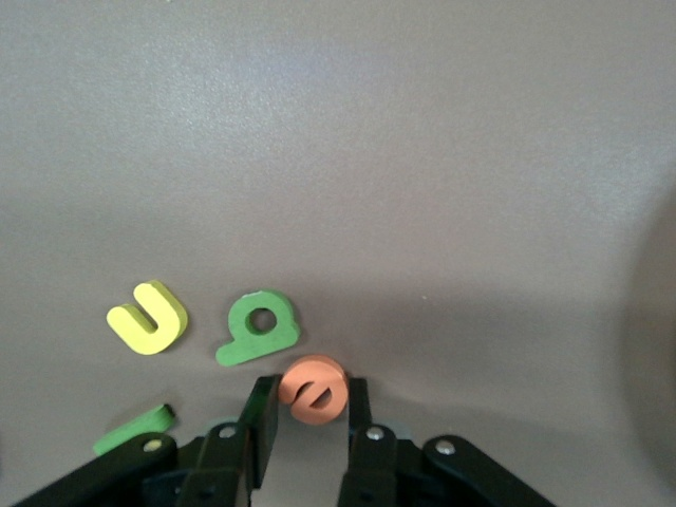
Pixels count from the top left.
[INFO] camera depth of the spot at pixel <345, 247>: 15.8 centimeters.
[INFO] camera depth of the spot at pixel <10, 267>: 16.0 centimeters.
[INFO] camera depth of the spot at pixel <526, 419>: 16.3 centimeters.
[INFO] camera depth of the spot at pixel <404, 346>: 16.1 centimeters.
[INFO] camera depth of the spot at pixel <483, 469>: 10.0 centimeters.
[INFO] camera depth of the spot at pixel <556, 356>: 16.1 centimeters.
